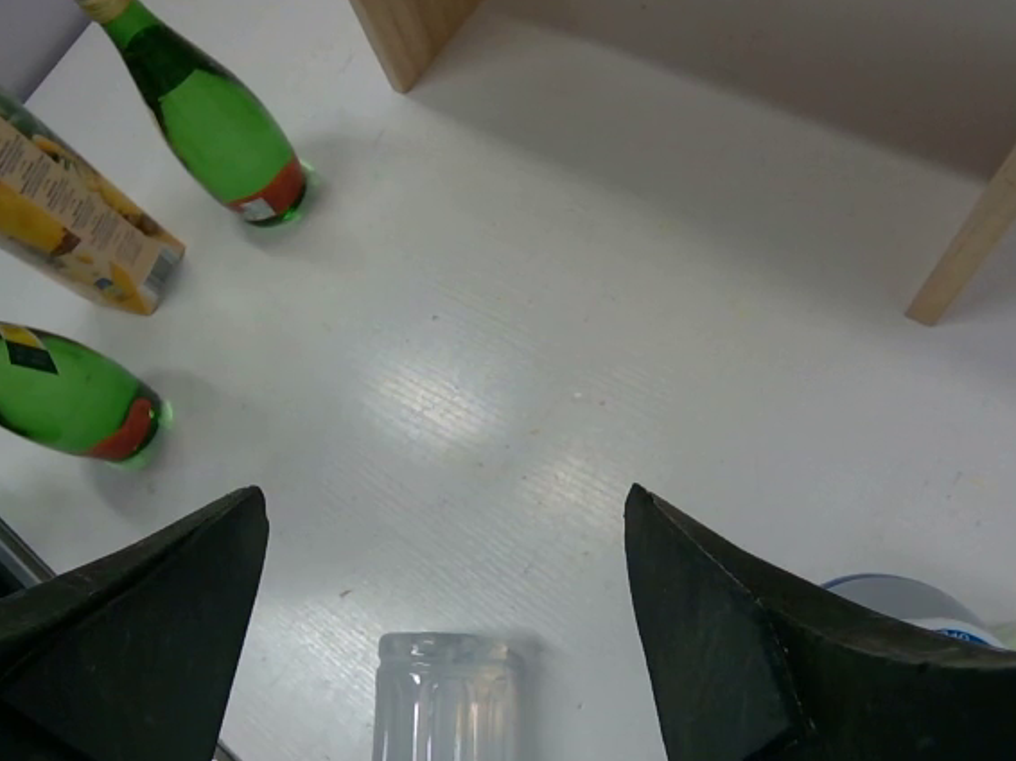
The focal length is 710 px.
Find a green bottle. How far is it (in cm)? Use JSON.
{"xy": [214, 124], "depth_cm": 43.5}
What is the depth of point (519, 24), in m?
0.52
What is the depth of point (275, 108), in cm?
56.1
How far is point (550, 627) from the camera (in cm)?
37.7
